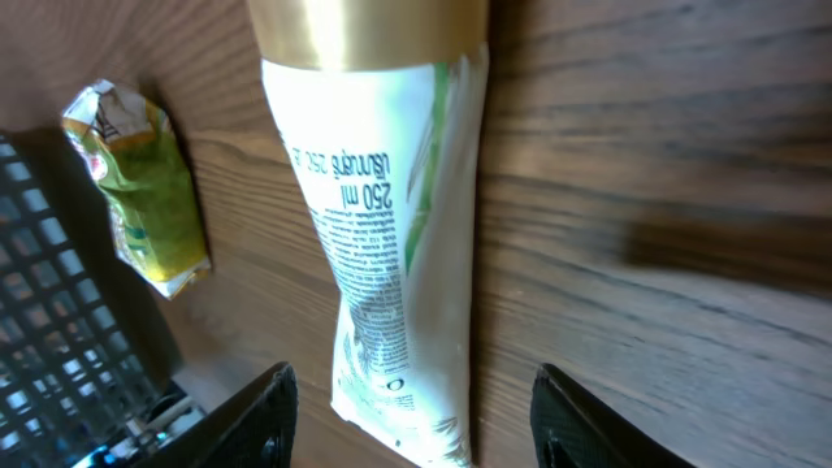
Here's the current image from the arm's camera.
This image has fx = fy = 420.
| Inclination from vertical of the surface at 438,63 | 17 deg |
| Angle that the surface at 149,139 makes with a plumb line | 14 deg |
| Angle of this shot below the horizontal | 41 deg |
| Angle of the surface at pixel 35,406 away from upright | 5 deg |
